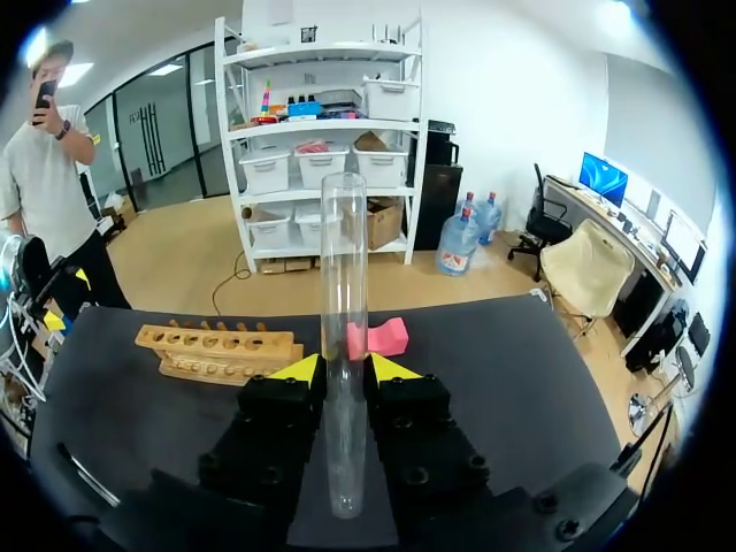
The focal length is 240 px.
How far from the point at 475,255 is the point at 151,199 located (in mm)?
4480

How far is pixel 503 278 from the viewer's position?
5.331 feet

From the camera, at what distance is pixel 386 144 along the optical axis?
5.081 ft

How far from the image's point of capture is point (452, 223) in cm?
153.2

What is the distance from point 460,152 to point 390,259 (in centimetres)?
110.7

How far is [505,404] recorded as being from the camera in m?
0.257

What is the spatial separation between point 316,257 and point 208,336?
152.4cm

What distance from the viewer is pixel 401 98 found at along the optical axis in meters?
1.038

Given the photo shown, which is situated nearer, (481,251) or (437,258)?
(437,258)

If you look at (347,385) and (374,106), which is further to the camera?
(374,106)

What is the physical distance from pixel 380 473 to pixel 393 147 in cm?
157.4

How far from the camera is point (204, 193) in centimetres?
297.7

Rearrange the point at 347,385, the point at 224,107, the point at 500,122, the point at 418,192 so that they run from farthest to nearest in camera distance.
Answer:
1. the point at 500,122
2. the point at 418,192
3. the point at 224,107
4. the point at 347,385

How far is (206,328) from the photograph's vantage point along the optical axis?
28.2 cm

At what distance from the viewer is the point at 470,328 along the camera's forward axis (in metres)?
0.376

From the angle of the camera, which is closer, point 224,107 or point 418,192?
point 224,107

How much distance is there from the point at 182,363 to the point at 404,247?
157.3 centimetres

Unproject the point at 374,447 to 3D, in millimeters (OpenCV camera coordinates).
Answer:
(26, 214, 230)

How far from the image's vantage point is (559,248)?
3.665 ft

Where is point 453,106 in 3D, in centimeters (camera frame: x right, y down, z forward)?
(80.4, -128.3, 149.3)

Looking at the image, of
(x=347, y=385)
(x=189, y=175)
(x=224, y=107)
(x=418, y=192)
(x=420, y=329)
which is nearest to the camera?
(x=347, y=385)

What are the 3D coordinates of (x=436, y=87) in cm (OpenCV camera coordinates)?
(64.4, -138.0, 140.3)

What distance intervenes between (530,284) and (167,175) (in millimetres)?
4615
